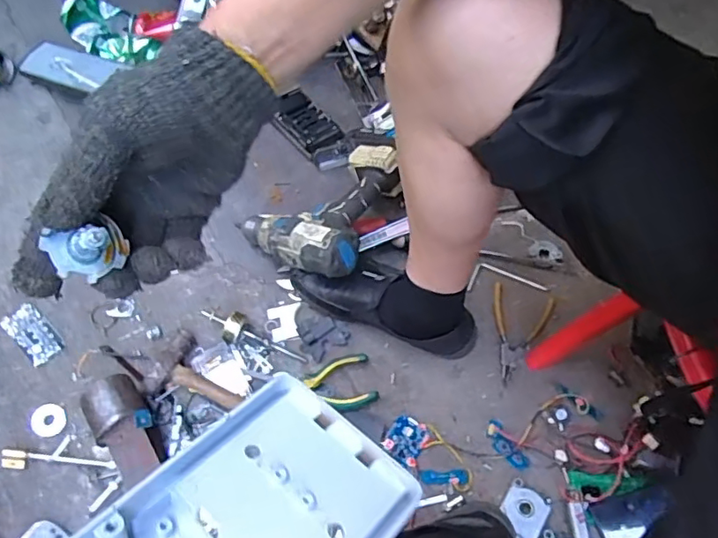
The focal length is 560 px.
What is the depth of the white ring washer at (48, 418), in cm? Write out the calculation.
Edges: (29, 421), (67, 421)
Physical size across the view ~ 5.1 cm
Apparent size = 67 - 29 = 38 px
Depth = focal length * physical size / apparent size = 560 * 5.1 / 38 = 75.2 cm
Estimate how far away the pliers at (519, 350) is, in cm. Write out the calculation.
Edges: (496, 282), (506, 385)
Physical size across the view ~ 13.4 cm
Apparent size = sqrt((506 - 496)**2 + (385 - 282)**2) = 103 px
Depth = focal length * physical size / apparent size = 560 * 13.4 / 103 = 72.9 cm
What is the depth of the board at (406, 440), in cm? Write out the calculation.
Edges: (417, 421), (394, 459)
Physical size across the view ~ 5.5 cm
Apparent size = sqrt((417 - 394)**2 + (459 - 421)**2) = 44 px
Depth = focal length * physical size / apparent size = 560 * 5.5 / 44 = 70.0 cm
